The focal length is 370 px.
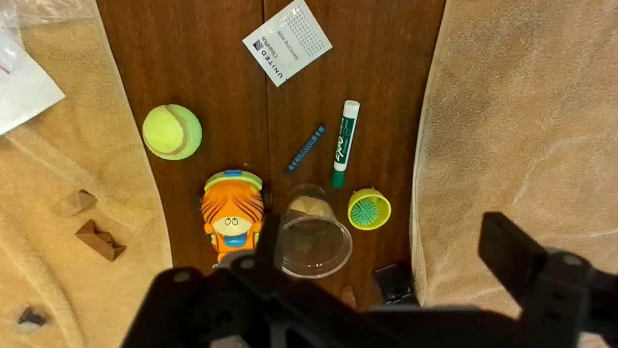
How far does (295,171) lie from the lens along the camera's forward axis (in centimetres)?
50.6

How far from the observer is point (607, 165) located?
0.524m

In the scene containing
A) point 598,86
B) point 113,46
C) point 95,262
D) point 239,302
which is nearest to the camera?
point 239,302

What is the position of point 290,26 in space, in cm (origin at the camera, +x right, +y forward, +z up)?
(-2.1, 40.9, 16.3)

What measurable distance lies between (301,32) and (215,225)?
0.251 meters

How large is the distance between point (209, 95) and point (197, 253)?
0.257 m

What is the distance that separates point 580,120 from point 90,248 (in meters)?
0.704

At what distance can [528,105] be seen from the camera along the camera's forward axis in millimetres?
471

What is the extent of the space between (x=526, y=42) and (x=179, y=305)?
48.1 cm

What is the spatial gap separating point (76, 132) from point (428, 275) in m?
0.553

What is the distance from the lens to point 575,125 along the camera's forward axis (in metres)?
0.489

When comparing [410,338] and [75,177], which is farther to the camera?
[75,177]

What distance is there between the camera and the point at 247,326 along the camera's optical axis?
4.59 inches

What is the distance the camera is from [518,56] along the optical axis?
0.438m

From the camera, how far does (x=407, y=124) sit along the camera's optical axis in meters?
0.479

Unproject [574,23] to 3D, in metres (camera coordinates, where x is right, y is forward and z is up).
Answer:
(0.306, 0.423, 0.173)

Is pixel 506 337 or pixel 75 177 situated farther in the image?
pixel 75 177

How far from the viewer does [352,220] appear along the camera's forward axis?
1.690 feet

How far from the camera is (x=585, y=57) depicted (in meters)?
0.442

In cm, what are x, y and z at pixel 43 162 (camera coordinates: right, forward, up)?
(-33.3, 47.0, 1.4)

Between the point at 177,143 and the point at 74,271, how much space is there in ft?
1.057

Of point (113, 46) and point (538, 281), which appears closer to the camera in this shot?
point (538, 281)

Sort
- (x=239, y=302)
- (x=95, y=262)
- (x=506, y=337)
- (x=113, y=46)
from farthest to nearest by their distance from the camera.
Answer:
(x=95, y=262)
(x=113, y=46)
(x=239, y=302)
(x=506, y=337)
